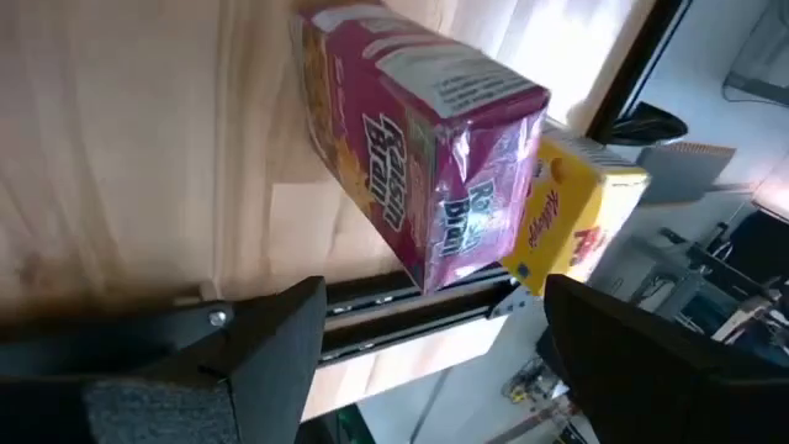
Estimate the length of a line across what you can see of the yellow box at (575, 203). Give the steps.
Real span ≈ 8.0 cm
Edge pixels: (536, 295), (601, 146)
Span in the image = √((601 - 536)² + (295 - 146)²) = 163 px
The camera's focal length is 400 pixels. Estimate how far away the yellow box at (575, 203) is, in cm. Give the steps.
Depth = focal length × real span / span in the image = 400 × 8.0 / 163 = 19.6 cm
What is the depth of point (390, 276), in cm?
33.2
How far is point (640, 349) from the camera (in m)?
0.070
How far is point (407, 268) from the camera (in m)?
0.153
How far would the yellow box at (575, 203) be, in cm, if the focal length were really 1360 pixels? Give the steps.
Depth = focal length × real span / span in the image = 1360 × 8.0 / 163 = 66.7 cm
